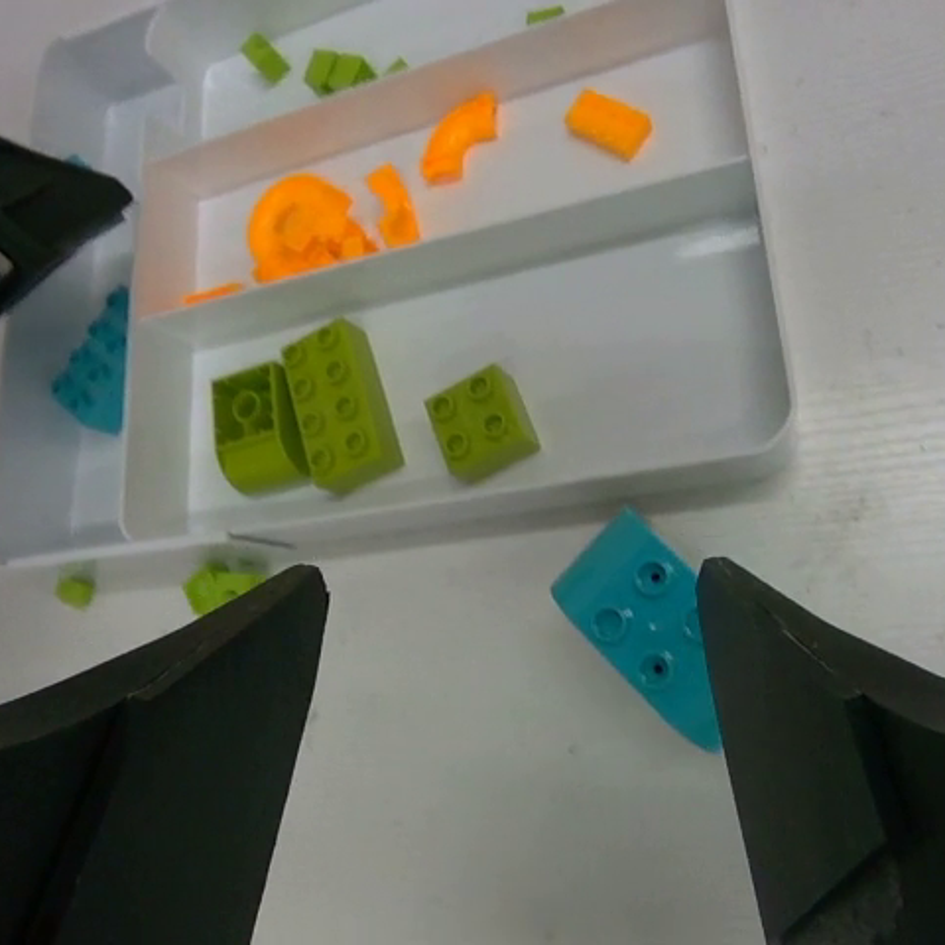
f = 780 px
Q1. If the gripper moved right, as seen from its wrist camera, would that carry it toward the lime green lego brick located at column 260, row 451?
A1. no

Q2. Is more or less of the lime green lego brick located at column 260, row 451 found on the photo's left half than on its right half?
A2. more

